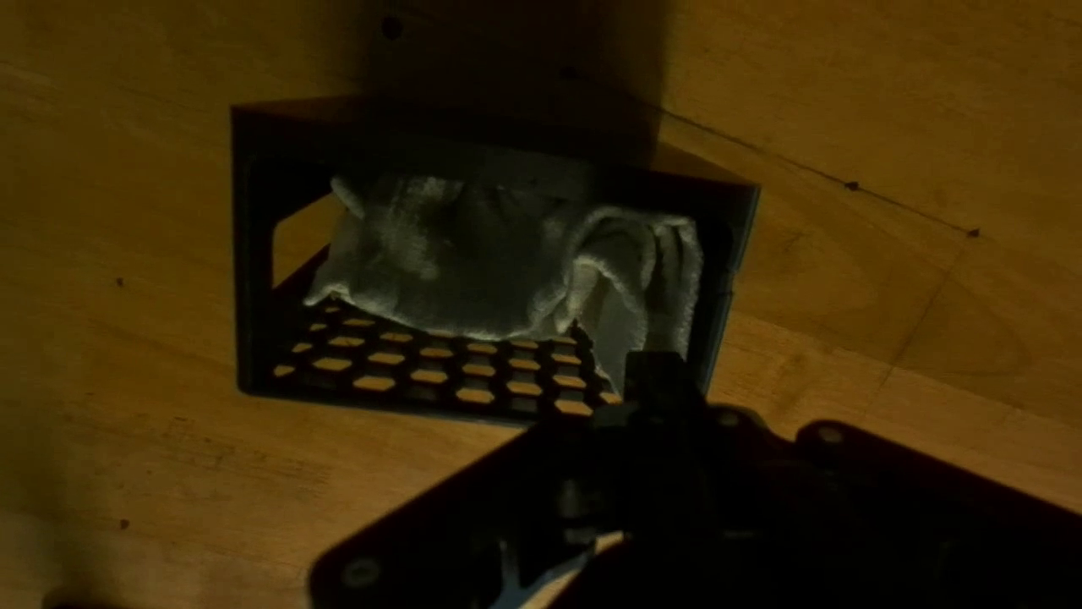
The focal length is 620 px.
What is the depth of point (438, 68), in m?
0.269
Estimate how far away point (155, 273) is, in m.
0.302
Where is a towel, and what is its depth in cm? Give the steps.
Position in the image: (478, 260)
Edge pixels: (332, 240), (692, 312)
Apparent span = √((692 − 332)² + (312 − 240)²) = 367 px
True span ≈ 12.1 cm
Depth = focal length × true span ÷ apparent span = 620 × 12.1 ÷ 367 = 20.4 cm
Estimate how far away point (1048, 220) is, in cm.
29.9
